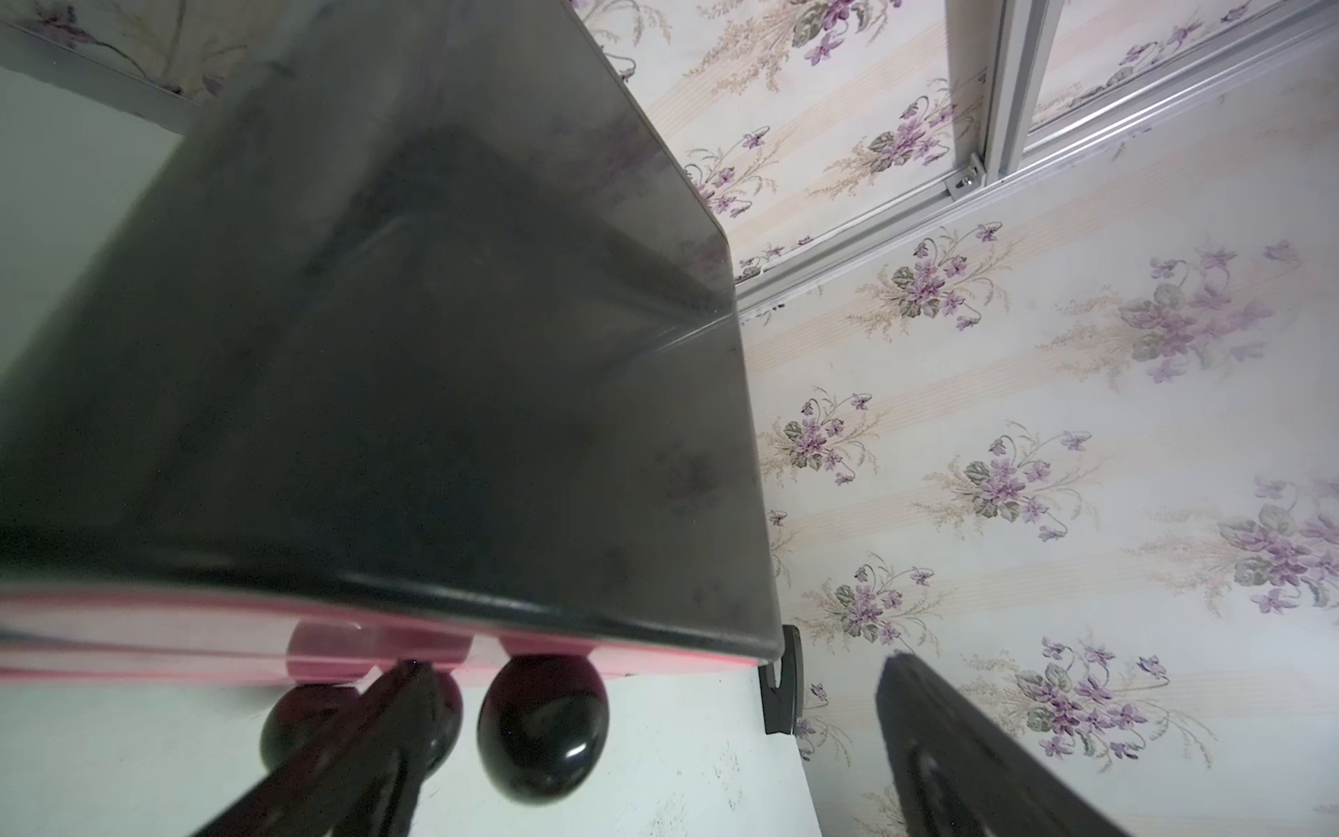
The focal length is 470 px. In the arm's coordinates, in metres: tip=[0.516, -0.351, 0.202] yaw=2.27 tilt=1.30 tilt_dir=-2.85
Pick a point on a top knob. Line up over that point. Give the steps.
Top knob: pixel (544, 725)
Going straight down, the gripper lands at: (571, 688)
Gap right in the picture ≈ -0.004 m
Gap up in the picture ≈ -0.007 m
Picture right, in the arm's axes = (cos(yaw), sin(yaw)) = (cos(2.27), sin(2.27)) = (-0.644, 0.765)
Picture up, in the arm's axes = (-sin(yaw), cos(yaw)) = (-0.765, -0.644)
Move = gap right * picture right + gap up * picture up = -0.004 * (-0.644, 0.765) + (-0.007) * (-0.765, -0.644) = (0.008, 0.001) m
Goal = tip + move = (0.516, -0.351) + (0.008, 0.001) = (0.524, -0.350) m
Distance to move = sqrt(0.008^2 + 0.001^2) = 0.008 m
Lined up to begin with (within 0.02 m)? 0.008 < 0.02, so yes
